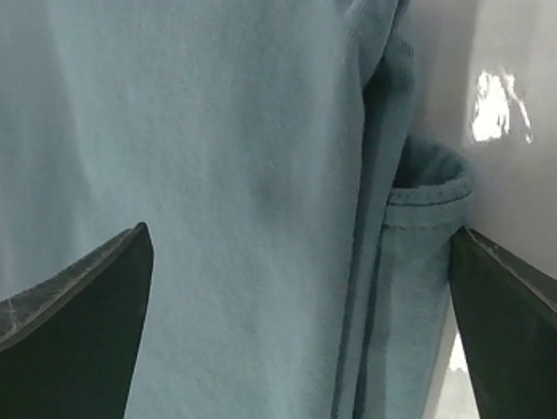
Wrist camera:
1. Along the approach direction, how far is the cloth located at column 102, row 83 past the fingertips? No need to be exact.
~66 millimeters
2. How far does the cloth located at column 102, row 83 sit to either side of the jaws? No need to be exact.
left: 62 millimeters
